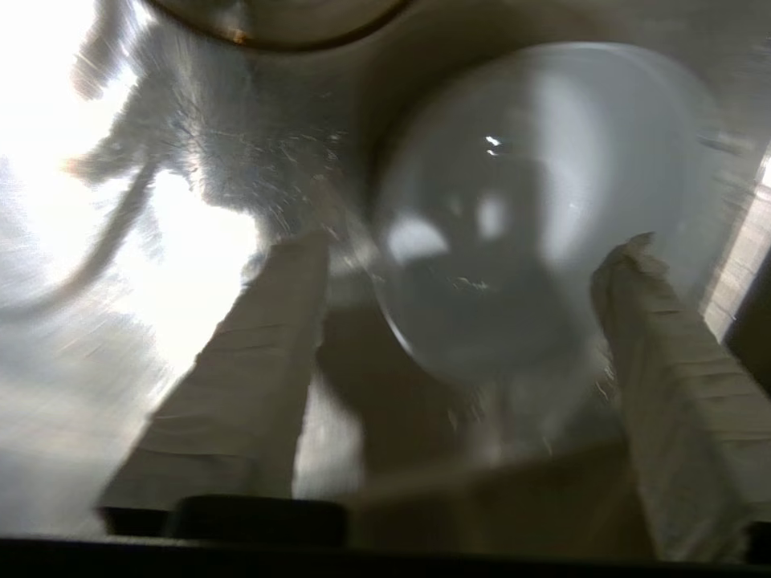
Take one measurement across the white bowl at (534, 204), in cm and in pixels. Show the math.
Actual span ≈ 17.3 cm
Edges: (379, 262), (709, 141)
Apparent span = sqrt((709 - 379)^2 + (262 - 141)^2) = 351 px
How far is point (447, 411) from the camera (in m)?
0.286
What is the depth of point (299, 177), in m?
0.205
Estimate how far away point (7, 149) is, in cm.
16.7
